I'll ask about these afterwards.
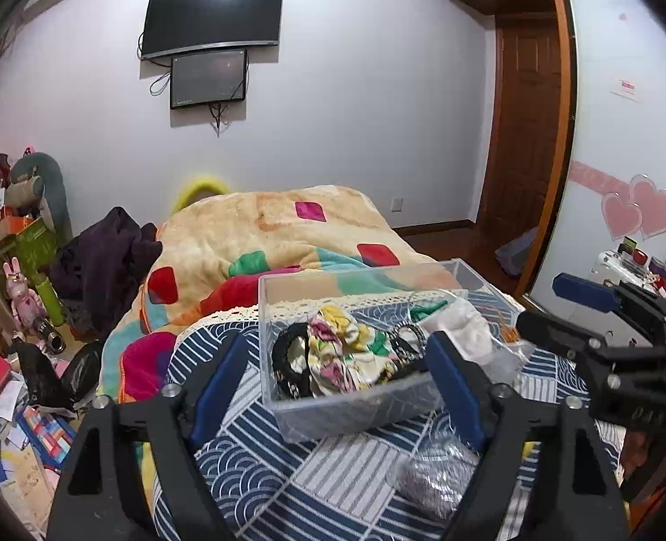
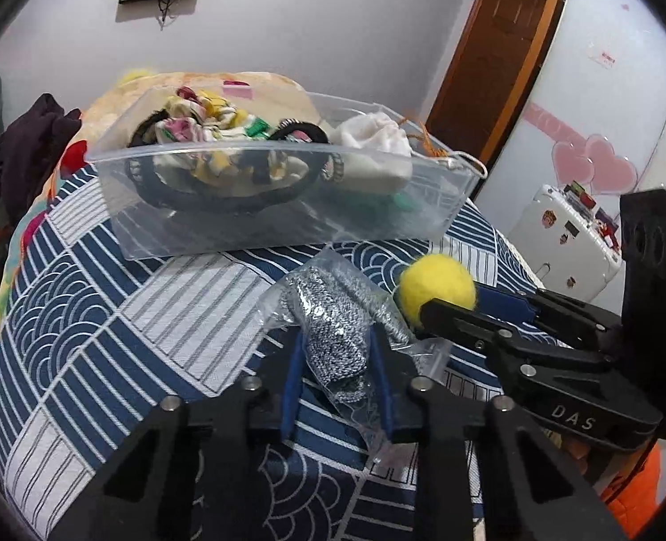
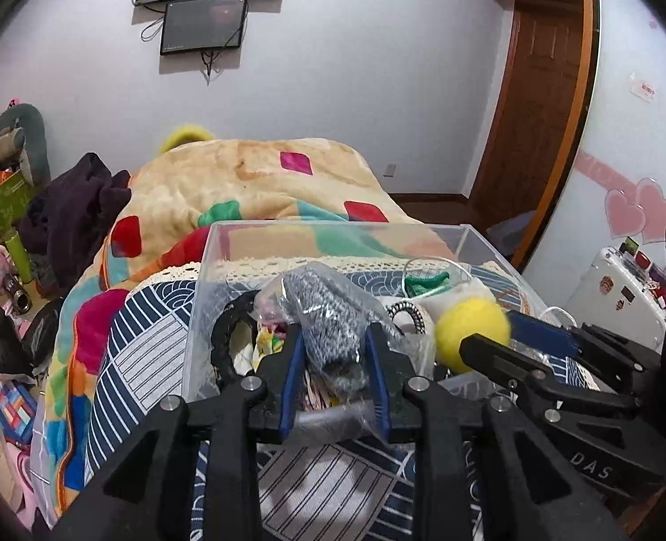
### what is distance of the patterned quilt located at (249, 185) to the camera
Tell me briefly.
Close to 56.1 centimetres.

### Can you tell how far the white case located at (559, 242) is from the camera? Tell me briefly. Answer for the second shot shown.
59.0 centimetres from the camera.

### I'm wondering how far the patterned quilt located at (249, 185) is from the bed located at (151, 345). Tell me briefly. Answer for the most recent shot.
approx 45.6 centimetres

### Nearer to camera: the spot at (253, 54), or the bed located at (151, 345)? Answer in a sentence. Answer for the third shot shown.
Pretty sure it's the bed located at (151, 345).

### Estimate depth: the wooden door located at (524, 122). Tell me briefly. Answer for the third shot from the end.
Estimated at 143.2 centimetres.

